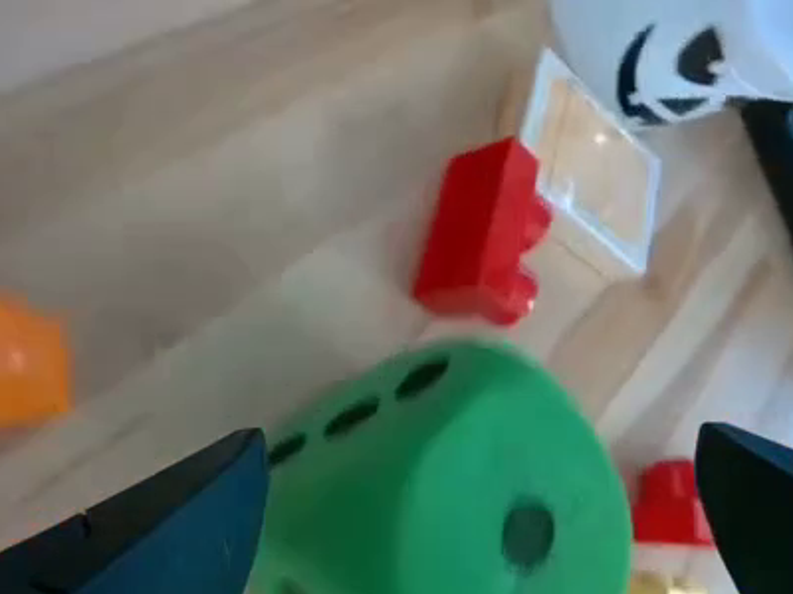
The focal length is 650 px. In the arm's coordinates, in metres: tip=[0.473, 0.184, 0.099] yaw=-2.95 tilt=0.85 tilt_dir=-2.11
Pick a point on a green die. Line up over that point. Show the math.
Green die: pixel (460, 494)
Where the gripper would land: (395, 471)
Error right in the picture ≈ 0.015 m
Error up in the picture ≈ -0.005 m
Picture right, in the arm's axes = (cos(yaw), sin(yaw)) = (cos(-2.95), sin(-2.95)) = (-0.982, -0.190)
Picture up, in the arm's axes = (-sin(yaw), cos(yaw)) = (0.190, -0.982)
Move = error right · picture right + error up · picture up = 0.015 · (-0.982, -0.190) + (-0.005) · (0.190, -0.982) = (-0.016, 0.002) m
Target = tip + move = (0.473, 0.184) + (-0.016, 0.002) = (0.457, 0.186) m
Distance to move = √((-0.016)² + 0.002²) = 0.016 m
Lined up to begin with (within 0.02 m)? 0.016 < 0.02, so yes
